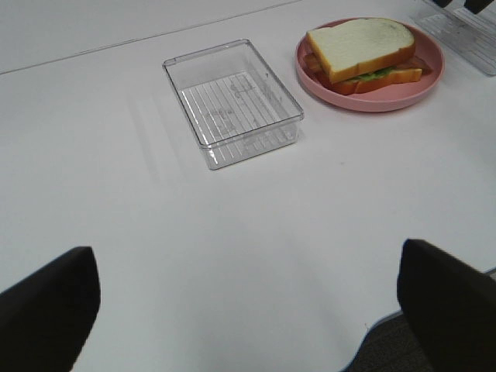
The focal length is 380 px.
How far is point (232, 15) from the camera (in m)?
0.72
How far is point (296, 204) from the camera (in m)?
0.43
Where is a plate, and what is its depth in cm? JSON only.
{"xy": [397, 96], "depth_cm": 53.7}
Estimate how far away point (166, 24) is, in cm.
71.0
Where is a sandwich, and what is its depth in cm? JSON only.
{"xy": [364, 54], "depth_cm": 52.3}
